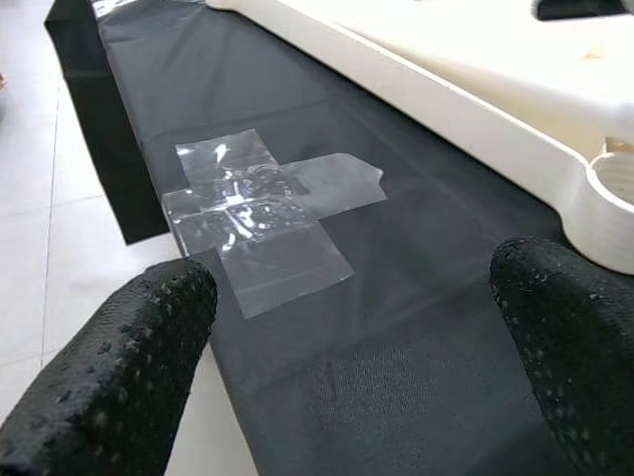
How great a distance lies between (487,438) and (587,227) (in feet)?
0.390

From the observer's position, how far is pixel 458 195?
0.261 meters

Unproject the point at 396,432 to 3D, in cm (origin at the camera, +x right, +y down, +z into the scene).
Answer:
(2.8, 6.7, 15.9)

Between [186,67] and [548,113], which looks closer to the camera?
[548,113]

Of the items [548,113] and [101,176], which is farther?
[101,176]

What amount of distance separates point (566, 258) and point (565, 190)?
0.571 feet

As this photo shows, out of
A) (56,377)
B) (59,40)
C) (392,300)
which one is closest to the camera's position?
(56,377)

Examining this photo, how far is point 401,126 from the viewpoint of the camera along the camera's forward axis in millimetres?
319

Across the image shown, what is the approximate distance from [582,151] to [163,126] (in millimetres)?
262

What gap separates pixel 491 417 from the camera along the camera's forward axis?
6.37 inches

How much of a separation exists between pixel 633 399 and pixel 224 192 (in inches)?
9.04

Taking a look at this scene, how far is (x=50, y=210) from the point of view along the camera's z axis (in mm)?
1241

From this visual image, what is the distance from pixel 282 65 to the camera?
39.4 cm

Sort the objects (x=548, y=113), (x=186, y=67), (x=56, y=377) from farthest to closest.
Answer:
(x=186, y=67), (x=548, y=113), (x=56, y=377)

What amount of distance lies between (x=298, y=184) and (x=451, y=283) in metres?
0.107

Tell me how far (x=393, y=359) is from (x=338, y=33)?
10.90 inches

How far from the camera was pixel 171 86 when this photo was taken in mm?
365

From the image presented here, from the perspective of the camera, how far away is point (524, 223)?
0.242 metres

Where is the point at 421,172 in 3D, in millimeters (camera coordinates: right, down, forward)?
(63, -40, 279)

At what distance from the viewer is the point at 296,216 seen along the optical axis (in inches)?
9.79

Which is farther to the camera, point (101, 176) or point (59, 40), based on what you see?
point (101, 176)

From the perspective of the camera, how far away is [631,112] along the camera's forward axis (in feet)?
0.719

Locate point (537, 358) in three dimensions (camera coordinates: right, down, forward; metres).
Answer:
(0.040, 0.022, 0.083)
